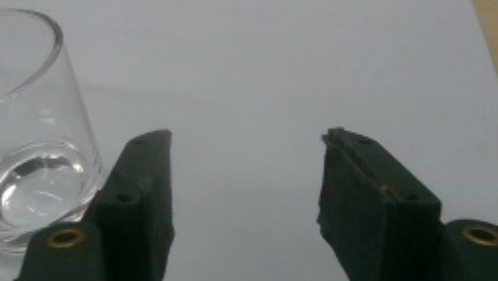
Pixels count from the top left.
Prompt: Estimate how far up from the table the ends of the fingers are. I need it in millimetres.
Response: 83 millimetres

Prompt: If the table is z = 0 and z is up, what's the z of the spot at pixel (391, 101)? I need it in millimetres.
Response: 0 millimetres

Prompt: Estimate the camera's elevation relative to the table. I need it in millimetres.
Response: 167 millimetres

